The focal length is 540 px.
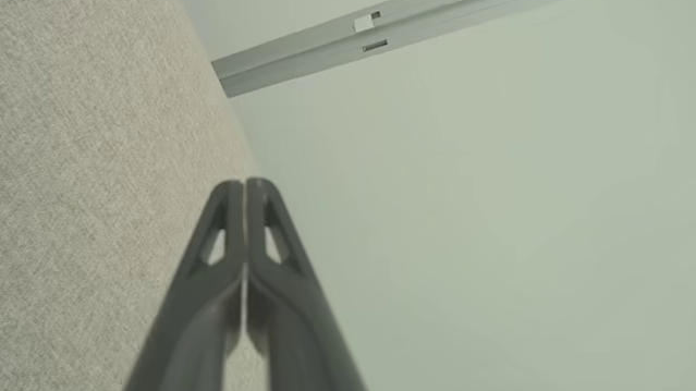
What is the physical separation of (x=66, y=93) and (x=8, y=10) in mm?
43

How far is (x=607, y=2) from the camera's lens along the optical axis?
2.447 ft

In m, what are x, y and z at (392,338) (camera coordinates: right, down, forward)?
(0.087, 0.287, 1.138)

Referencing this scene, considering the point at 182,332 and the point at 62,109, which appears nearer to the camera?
the point at 182,332

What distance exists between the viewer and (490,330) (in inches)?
44.23

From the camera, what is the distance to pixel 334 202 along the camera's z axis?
93.2 centimetres

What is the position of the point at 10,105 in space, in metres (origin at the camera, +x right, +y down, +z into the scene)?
(-0.129, -0.035, 0.181)

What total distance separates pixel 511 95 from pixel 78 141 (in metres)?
0.708

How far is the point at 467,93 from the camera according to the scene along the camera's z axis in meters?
0.818

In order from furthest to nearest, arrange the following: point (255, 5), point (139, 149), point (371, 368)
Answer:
point (371, 368)
point (255, 5)
point (139, 149)

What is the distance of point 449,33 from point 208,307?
0.745m

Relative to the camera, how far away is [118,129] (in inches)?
9.93

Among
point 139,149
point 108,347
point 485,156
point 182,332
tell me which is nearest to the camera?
point 182,332

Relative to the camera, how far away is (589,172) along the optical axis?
90.7cm

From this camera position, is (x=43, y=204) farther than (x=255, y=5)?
No

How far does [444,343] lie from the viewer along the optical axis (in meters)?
1.144

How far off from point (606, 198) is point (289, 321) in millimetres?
957

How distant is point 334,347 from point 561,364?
1.234 meters

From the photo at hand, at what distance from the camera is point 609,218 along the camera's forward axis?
3.157 ft

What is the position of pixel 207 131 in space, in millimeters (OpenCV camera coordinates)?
(-101, -48, 375)

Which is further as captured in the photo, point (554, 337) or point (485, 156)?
point (554, 337)

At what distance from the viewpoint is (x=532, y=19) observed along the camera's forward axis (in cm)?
75.6

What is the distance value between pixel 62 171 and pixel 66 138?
1.6 cm
